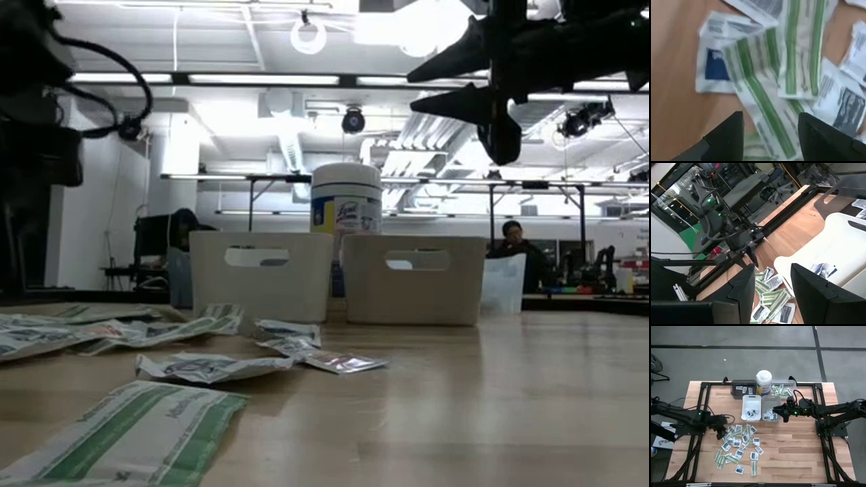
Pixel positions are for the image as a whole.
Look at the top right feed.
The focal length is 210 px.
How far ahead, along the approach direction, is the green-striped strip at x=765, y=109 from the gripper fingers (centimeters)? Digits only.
2.1
